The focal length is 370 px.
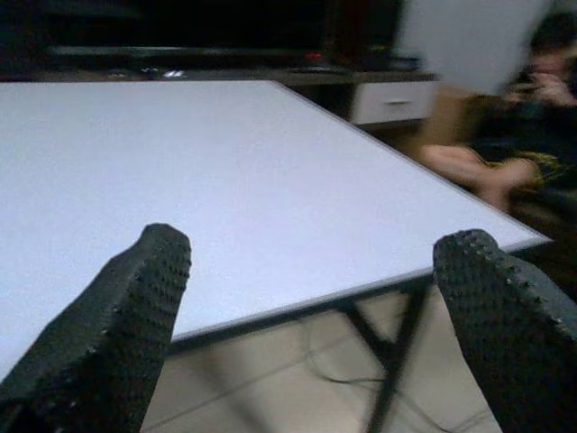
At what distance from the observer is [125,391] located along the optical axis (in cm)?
6.5

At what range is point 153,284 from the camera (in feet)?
0.250

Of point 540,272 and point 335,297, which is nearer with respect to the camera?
point 540,272

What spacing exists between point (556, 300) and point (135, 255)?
0.082m

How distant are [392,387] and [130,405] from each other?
20.85 inches

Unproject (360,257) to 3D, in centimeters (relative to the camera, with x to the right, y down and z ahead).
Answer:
(6.2, 3.8, 30.9)

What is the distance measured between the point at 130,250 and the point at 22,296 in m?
0.219

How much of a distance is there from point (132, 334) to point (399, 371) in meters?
0.507

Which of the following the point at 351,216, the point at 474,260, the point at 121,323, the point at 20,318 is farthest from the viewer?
the point at 351,216

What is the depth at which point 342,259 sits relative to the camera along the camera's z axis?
30.5cm

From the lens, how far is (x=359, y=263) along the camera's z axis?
30.1 cm

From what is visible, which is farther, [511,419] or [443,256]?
[443,256]

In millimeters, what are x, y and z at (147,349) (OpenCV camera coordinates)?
(-28, 27, 73)

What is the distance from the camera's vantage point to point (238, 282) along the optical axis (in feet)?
0.883

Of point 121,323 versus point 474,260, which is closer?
point 121,323

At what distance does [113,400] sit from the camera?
0.201ft

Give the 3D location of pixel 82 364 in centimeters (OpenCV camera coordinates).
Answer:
(-3.1, 2.3, 5.4)

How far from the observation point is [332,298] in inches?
10.48

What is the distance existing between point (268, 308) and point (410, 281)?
12.2 centimetres

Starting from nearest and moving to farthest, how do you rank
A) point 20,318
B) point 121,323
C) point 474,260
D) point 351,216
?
point 121,323 < point 474,260 < point 20,318 < point 351,216

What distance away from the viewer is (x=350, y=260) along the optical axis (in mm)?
305

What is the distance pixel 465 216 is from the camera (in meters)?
0.390

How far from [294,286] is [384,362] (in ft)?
0.988
